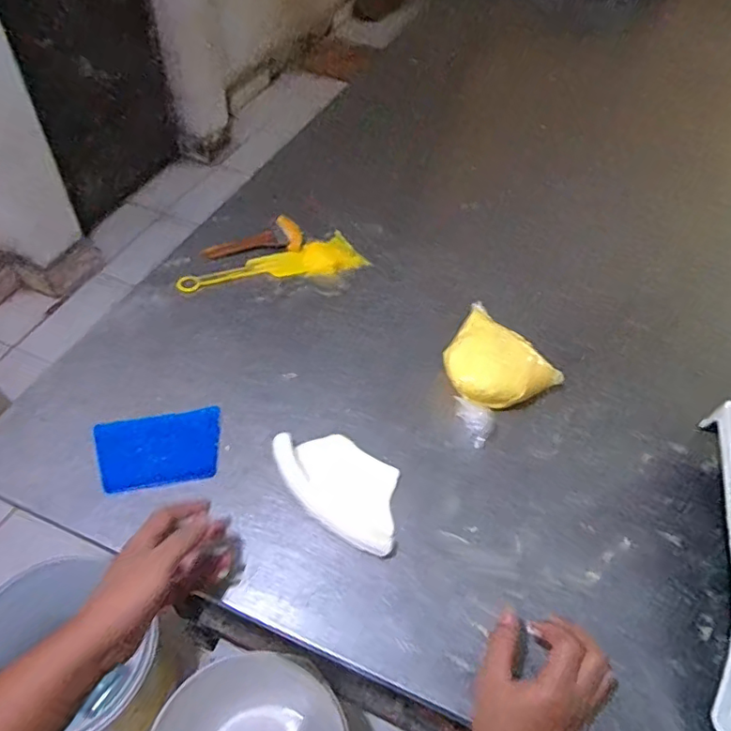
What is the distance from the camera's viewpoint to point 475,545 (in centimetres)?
55.0

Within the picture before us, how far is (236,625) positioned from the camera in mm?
1055

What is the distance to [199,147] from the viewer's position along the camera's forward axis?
2438 millimetres

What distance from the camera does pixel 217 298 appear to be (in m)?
0.755

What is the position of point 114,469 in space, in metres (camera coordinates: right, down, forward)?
(-0.260, 0.108, 0.573)

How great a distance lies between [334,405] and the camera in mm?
652

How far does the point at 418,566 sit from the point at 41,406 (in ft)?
1.440

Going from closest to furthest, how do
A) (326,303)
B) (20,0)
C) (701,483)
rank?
(701,483) → (326,303) → (20,0)

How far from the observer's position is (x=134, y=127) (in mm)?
2056

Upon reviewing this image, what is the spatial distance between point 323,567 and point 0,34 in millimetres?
1770

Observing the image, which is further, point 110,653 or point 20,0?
point 20,0

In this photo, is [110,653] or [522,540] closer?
[110,653]

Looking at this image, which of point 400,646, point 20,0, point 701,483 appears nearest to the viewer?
point 400,646

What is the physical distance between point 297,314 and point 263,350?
0.073 meters

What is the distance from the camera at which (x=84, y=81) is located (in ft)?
6.072

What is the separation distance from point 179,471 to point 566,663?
1.321 ft

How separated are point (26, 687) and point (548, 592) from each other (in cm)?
42.9

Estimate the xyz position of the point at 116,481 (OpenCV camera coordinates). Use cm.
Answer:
(-25.4, 12.0, 56.6)

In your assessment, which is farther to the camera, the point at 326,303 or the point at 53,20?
the point at 53,20

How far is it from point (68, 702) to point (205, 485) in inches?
9.36

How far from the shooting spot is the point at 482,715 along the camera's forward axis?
418 mm

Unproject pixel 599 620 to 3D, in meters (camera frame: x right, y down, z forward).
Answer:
(0.218, 0.238, 0.515)

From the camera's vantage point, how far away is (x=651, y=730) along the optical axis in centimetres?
46.1
